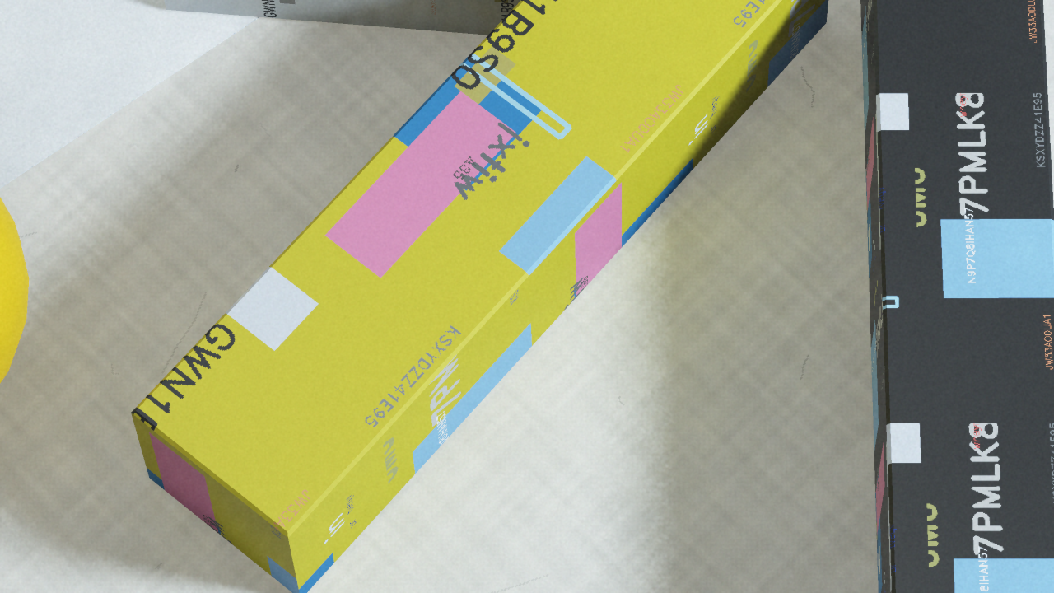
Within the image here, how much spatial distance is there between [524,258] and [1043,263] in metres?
0.11

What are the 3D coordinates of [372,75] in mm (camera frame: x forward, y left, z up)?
(958, 36, 51)

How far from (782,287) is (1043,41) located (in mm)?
81

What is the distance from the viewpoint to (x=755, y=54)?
930 mm

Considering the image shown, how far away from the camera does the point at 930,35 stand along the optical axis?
91.1cm

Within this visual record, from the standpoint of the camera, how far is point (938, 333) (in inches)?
34.70

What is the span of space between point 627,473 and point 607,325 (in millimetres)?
36

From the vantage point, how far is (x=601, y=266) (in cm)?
93.4

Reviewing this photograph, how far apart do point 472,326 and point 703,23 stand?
0.09m

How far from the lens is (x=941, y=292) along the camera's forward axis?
88.5 cm

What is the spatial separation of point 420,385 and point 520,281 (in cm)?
3.2

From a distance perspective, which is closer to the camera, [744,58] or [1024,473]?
[1024,473]

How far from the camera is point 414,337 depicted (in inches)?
34.95

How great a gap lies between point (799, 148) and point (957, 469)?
110mm

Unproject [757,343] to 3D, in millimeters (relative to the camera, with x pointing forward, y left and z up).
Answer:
(928, -52, -10)

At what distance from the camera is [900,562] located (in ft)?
2.82

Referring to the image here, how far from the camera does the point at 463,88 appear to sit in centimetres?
91.2

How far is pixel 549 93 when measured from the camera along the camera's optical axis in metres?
0.91

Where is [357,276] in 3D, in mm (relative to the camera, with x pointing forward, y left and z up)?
(894, 37, 4)
